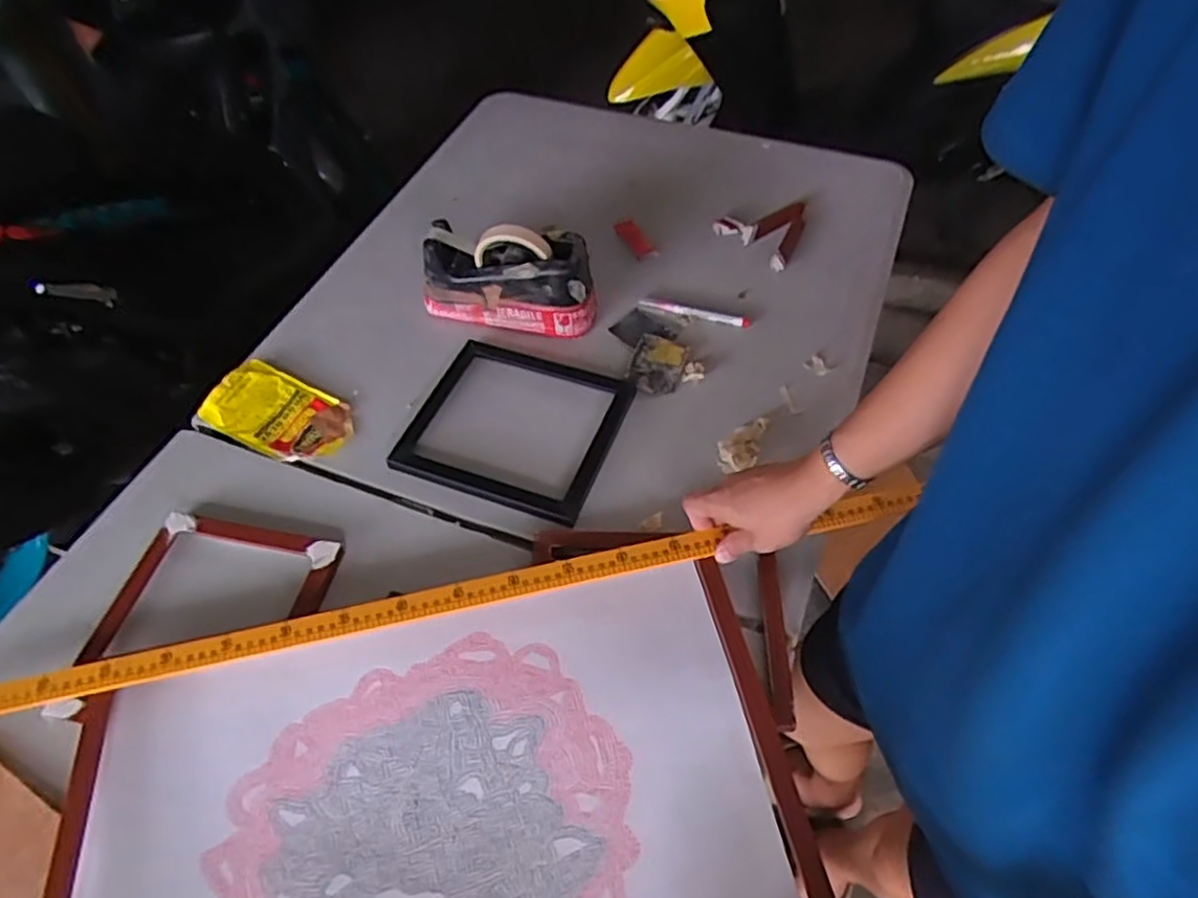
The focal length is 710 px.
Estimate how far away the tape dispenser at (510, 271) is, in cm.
85.0
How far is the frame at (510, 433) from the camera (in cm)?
77.8
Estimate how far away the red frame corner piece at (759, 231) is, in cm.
96.0
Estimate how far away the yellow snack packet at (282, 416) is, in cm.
79.8
